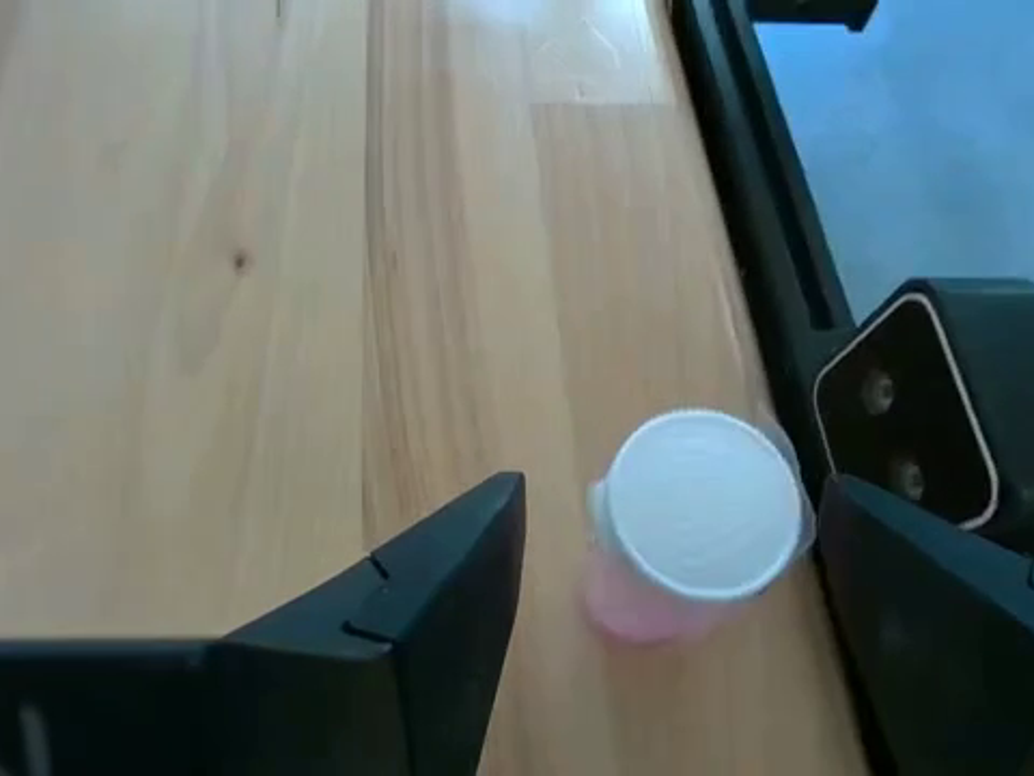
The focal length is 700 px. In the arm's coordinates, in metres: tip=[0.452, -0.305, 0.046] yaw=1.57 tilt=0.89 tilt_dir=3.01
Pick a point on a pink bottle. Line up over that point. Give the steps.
Pink bottle: pixel (694, 524)
Where the gripper would land: (673, 516)
Error right in the image: about -0.001 m
Error up in the image: about -0.007 m
Image right, in the arm's axes = (cos(yaw), sin(yaw)) = (cos(1.57), sin(1.57)) = (0.001, 1.000)
Image up, in the arm's axes = (-sin(yaw), cos(yaw)) = (-1.000, 0.001)
Move = error right * image right + error up * image up = -0.001 * (0.001, 1.000) + (-0.007) * (-1.000, 0.001) = (0.007, -0.001) m
New position = tip + move = (0.452, -0.305) + (0.007, -0.001) = (0.459, -0.306) m
Length of the move = sqrt(0.007^2 + (-0.001)^2) = 0.007 m
Lined up before moving (within 0.02 m)? 0.007 < 0.02, so yes
